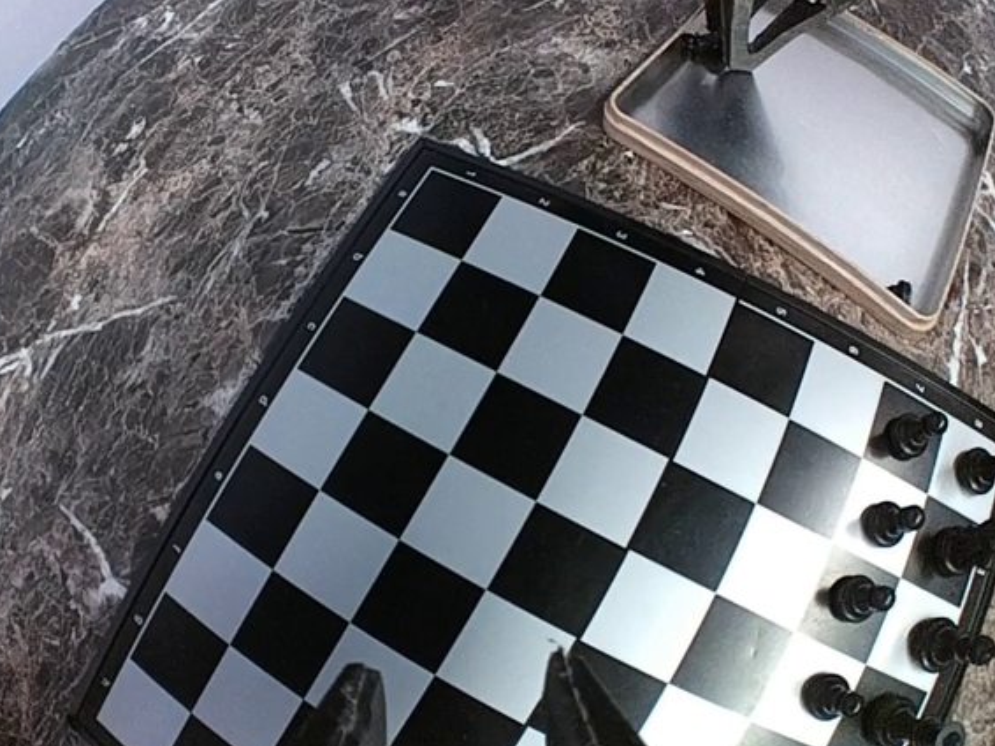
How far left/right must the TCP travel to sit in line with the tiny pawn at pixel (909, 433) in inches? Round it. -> Right by 6 inches
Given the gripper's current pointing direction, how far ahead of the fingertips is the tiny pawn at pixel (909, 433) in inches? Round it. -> 3 inches
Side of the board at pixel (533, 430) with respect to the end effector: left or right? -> Right
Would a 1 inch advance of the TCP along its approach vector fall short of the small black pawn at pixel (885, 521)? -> Yes
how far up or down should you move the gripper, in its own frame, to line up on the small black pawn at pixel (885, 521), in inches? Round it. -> Down by 1 inch
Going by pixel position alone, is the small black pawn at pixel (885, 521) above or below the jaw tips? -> Above
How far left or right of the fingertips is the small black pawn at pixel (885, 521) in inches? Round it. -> Right by 5 inches
